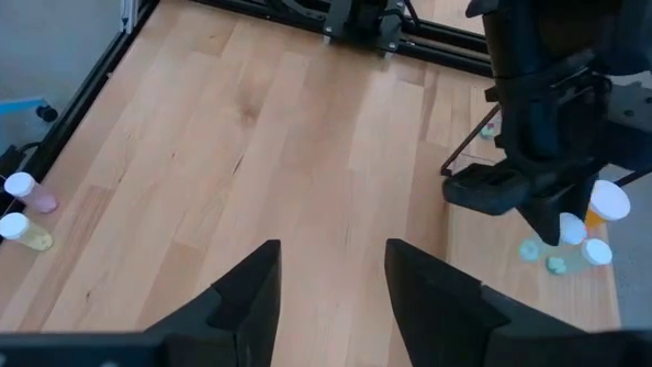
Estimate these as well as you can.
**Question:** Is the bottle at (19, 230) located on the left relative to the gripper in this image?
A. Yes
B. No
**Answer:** A

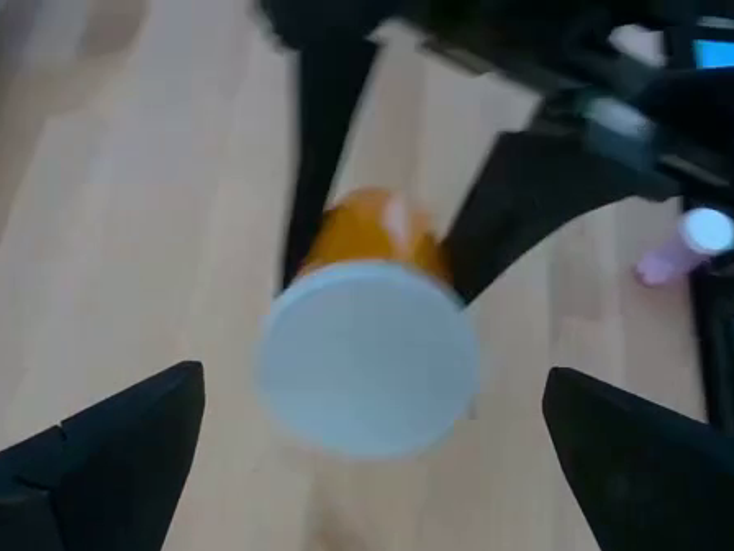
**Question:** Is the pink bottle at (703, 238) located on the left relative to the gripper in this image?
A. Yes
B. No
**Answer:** B

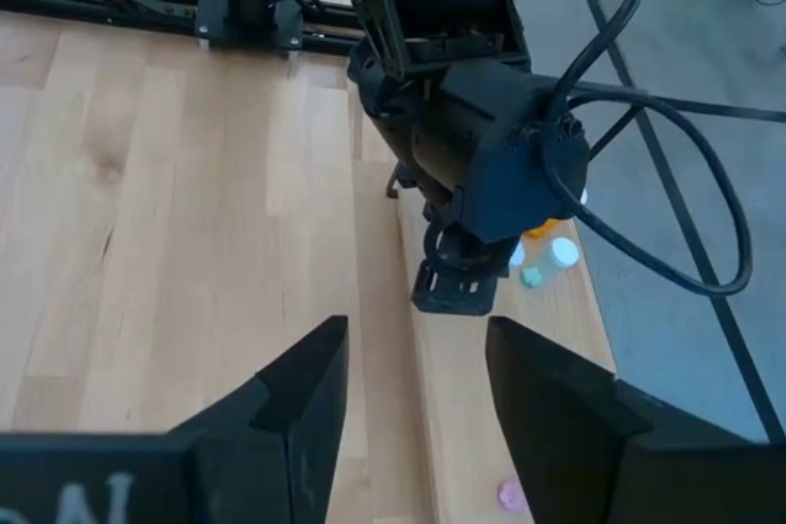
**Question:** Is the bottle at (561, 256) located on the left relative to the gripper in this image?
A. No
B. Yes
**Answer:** A

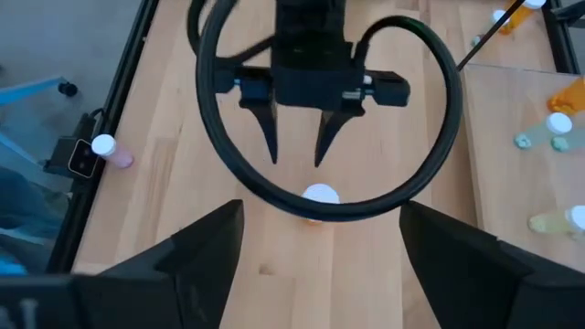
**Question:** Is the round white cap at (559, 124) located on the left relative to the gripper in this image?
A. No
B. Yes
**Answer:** A

